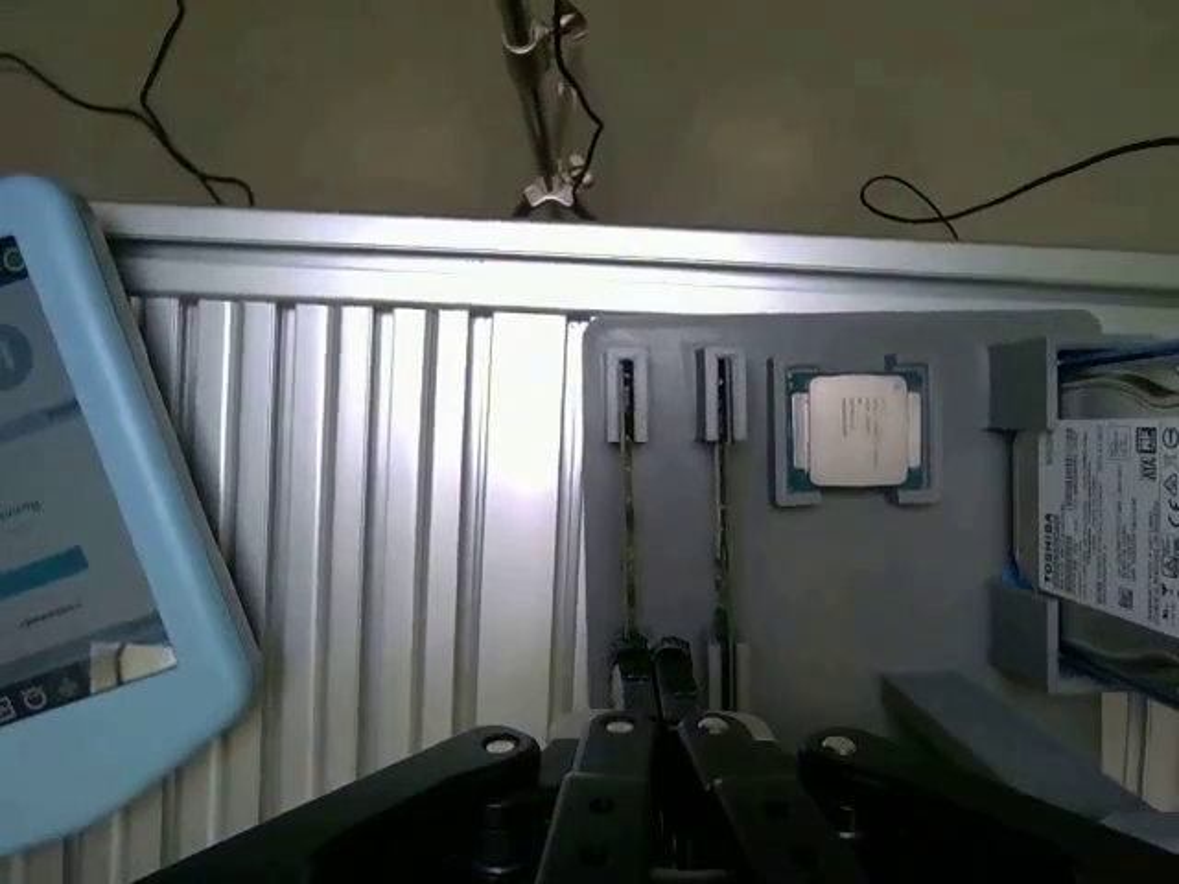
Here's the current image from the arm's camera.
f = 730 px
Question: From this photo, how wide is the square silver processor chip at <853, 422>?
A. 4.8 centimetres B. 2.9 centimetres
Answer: A.

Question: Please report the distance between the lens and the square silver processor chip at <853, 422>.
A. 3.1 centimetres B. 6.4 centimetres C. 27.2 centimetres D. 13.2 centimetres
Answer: C.

